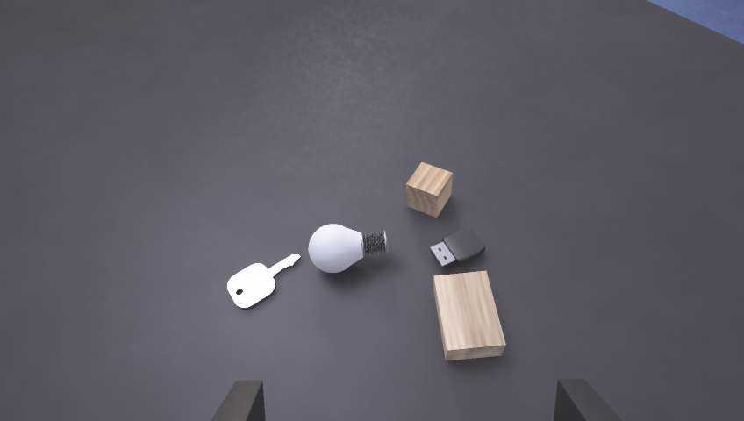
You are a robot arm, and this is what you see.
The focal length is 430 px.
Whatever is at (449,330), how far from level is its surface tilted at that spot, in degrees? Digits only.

0

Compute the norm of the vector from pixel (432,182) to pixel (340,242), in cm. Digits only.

6.9

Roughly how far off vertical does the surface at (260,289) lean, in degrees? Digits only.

90

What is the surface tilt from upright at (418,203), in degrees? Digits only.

0

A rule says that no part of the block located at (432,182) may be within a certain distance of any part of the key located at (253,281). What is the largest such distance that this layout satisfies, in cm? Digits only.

7.4

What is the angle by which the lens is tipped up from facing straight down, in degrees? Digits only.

39

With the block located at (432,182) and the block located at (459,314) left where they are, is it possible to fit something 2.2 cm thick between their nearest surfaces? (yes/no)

yes

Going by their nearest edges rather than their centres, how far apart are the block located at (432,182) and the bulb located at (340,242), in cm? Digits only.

3.3

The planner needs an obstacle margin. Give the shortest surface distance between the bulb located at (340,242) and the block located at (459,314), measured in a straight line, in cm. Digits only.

2.9

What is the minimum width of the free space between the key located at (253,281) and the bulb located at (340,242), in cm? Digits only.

1.1

